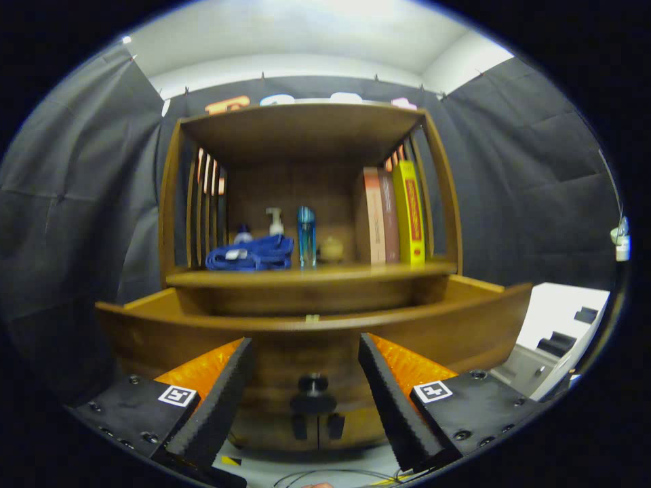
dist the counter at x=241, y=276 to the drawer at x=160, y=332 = 9.3 in
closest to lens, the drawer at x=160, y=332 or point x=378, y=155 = the drawer at x=160, y=332
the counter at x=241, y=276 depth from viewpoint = 15.6 in
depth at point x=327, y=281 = 14.5 in
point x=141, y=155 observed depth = 32.9 in
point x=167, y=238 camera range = 14.1 in
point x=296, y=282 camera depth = 14.4 in
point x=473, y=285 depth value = 12.2 in
